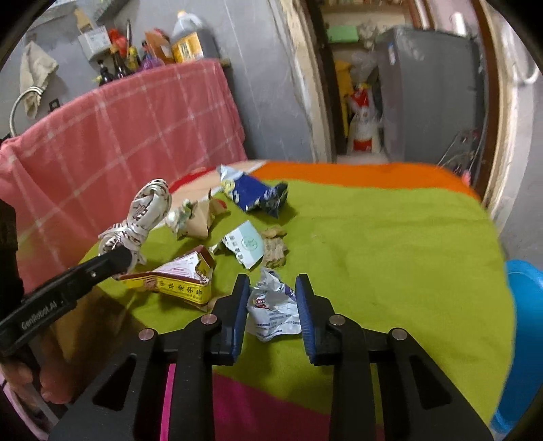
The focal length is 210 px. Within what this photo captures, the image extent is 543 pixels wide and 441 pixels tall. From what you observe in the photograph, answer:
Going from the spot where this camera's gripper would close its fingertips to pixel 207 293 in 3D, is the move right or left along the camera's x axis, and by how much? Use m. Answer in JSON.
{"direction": "left", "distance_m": 0.046}

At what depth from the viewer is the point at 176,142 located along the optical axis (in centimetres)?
38.8

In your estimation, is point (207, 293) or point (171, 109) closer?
point (207, 293)

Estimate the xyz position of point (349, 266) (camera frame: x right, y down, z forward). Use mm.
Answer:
(58, 29, 143)

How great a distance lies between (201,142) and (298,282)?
0.449 m

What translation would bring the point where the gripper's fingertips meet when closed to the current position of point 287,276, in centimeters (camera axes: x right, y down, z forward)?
(1.3, 0.2, 2.7)

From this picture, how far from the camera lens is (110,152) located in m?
0.257

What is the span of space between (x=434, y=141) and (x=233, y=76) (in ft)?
2.986

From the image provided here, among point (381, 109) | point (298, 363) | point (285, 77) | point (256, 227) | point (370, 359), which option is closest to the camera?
point (370, 359)

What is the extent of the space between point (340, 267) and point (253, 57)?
64.2cm

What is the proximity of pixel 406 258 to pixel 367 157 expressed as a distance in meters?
1.390

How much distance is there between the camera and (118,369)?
0.044 m

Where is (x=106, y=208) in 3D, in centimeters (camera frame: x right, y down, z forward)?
(-27.4, -3.0, 27.1)

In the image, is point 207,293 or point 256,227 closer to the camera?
point 207,293

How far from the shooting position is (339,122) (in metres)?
1.243

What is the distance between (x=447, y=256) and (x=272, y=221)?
16.3 centimetres

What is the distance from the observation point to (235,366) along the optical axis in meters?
0.105

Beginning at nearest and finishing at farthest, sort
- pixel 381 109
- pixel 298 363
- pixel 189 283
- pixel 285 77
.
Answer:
pixel 298 363 < pixel 189 283 < pixel 285 77 < pixel 381 109

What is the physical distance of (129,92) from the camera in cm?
25.6

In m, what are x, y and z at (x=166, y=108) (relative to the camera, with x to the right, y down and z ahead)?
(-0.213, -0.245, 0.343)

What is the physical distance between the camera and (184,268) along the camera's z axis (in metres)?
0.142

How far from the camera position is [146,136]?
0.317 meters

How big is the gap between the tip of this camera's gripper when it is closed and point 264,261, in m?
0.043

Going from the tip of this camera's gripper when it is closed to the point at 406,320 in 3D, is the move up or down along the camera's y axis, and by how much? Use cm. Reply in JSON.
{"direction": "down", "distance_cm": 1.8}

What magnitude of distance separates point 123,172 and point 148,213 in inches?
8.98

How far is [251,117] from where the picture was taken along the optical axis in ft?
2.042

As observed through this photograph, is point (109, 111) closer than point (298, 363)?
No
